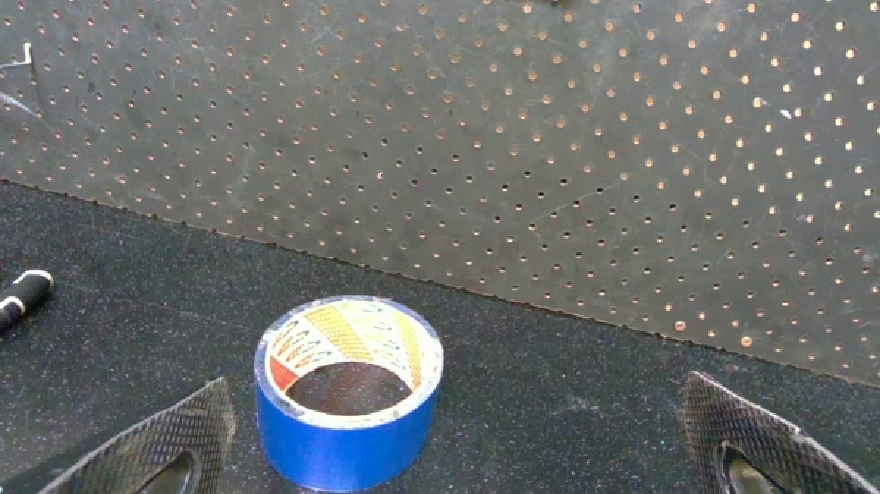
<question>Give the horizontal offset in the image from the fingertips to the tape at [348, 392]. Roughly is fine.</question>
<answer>Left: 3 inches</answer>
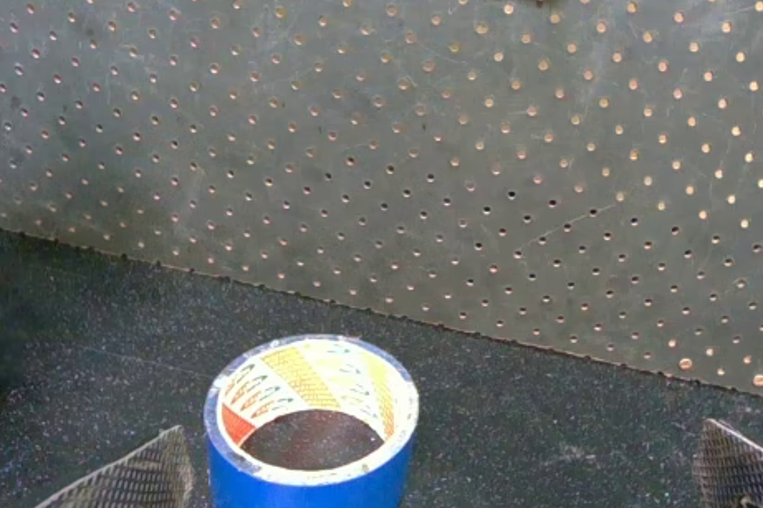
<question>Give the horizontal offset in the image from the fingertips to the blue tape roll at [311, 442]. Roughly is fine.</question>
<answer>Left: 3 inches</answer>
